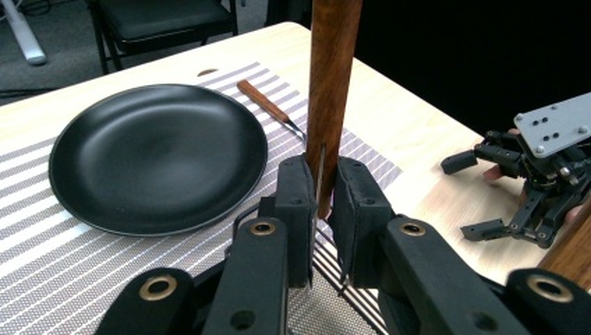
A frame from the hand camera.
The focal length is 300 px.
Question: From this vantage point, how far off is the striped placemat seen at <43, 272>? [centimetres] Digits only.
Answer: 24.6

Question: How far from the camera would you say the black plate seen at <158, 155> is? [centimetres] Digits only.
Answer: 33.0

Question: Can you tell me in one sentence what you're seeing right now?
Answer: My gripper is holding something with a brown wooden handle over a light table set with a black plate and another wooden-handled utensil on a striped placemat, with a second gripper at the right.

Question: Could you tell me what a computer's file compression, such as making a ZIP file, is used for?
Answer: It packs files into a form that usually takes up less storage space and is quicker to send.

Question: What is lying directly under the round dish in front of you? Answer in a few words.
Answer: A striped placemat

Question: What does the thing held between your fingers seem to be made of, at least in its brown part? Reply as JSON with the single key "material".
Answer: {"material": "wood"}

